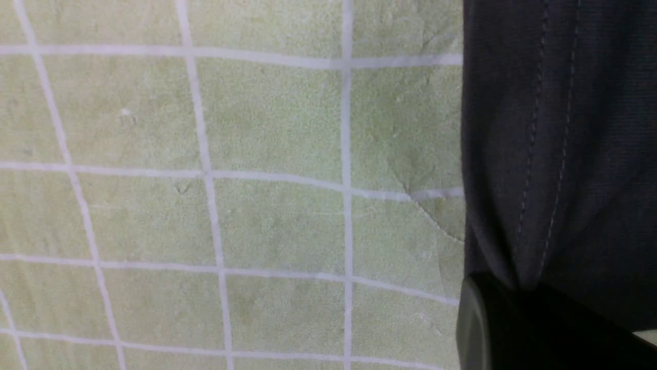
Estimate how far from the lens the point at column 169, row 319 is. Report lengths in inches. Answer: 7.5
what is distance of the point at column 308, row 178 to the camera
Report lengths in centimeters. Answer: 15.3
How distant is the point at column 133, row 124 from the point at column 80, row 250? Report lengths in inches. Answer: 2.4
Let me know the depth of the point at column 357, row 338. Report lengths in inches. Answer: 7.2
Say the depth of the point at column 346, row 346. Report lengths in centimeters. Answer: 18.6
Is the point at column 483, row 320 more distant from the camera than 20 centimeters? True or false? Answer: False
